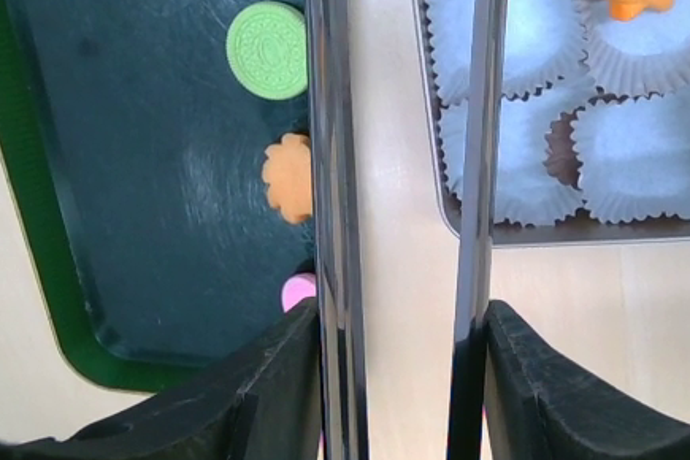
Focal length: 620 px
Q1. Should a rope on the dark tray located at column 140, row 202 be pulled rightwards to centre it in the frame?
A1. Yes.

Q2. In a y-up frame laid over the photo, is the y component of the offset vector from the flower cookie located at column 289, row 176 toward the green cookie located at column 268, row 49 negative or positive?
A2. Positive.

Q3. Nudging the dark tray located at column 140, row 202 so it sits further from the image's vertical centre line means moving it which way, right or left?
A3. Left.

